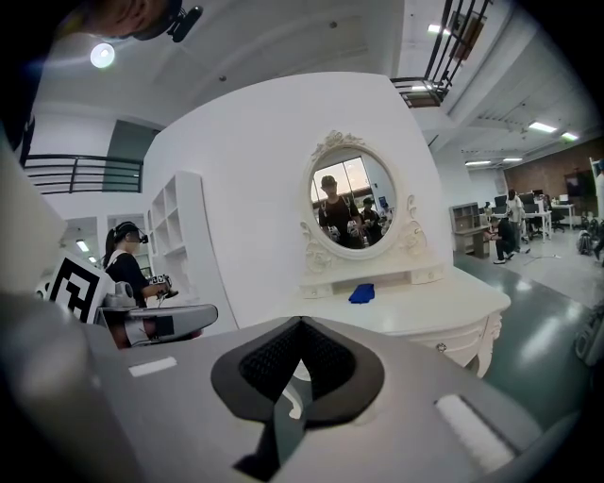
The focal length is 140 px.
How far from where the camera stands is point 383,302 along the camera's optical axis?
50.3 cm

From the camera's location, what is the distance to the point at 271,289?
0.95m

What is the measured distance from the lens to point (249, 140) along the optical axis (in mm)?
865

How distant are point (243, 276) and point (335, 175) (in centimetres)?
93.7

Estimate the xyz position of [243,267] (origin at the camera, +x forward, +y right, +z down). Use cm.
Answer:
(101.6, -43.4, 17.3)

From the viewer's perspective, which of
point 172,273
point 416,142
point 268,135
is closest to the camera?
point 416,142

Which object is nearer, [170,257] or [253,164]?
[253,164]

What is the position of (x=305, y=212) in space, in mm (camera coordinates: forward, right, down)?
(780, 19, -177)

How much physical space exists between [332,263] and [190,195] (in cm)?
125.4

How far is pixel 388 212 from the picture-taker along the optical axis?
25.94 inches

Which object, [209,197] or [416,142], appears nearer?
[416,142]

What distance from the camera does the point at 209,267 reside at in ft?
3.53

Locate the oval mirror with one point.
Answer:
[353,203]

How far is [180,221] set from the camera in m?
0.91

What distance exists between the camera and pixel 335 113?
64.5 cm

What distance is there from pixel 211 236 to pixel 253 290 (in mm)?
594

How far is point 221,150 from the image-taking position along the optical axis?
0.98 m

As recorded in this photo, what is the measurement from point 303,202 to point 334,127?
472 millimetres
